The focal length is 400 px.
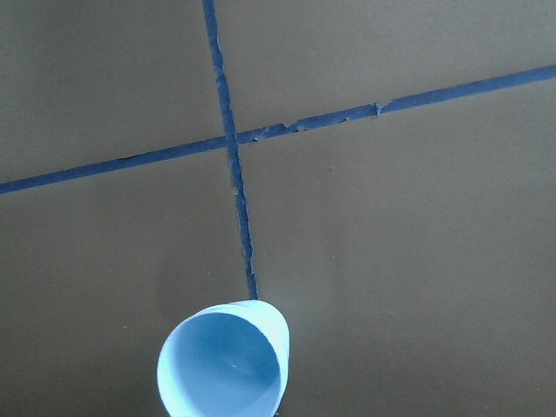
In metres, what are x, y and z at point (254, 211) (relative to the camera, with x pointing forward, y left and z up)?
(0.341, 0.020, -0.004)

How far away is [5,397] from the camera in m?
0.37

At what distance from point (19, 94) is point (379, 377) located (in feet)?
1.36

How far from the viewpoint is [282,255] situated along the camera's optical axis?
1.101ft

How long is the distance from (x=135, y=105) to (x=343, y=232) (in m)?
0.22

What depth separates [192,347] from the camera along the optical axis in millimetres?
290

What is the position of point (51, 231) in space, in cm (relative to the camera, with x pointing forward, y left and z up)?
(37.0, 20.9, -2.2)

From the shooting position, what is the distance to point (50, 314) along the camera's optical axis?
14.39 inches

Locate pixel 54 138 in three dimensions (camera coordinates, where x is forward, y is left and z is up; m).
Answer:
(0.374, 0.210, 0.064)

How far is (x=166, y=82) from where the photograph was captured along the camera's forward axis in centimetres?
36.0

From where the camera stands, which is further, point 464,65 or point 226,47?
point 226,47

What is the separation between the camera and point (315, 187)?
0.33 metres

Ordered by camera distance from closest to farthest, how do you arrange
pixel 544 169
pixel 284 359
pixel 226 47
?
pixel 284 359
pixel 544 169
pixel 226 47

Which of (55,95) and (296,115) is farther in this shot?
(55,95)

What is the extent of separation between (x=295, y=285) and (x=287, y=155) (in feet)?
0.36

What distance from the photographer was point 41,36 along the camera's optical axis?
1.256ft

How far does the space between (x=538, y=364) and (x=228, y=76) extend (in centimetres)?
33.8

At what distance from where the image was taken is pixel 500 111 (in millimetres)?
315

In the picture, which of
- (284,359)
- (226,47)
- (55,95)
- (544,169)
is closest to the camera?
(284,359)

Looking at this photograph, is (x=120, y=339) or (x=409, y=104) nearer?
(x=409, y=104)

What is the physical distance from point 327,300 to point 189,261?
122 millimetres

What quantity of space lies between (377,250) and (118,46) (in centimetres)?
29.5

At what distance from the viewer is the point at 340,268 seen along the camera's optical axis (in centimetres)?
32.8
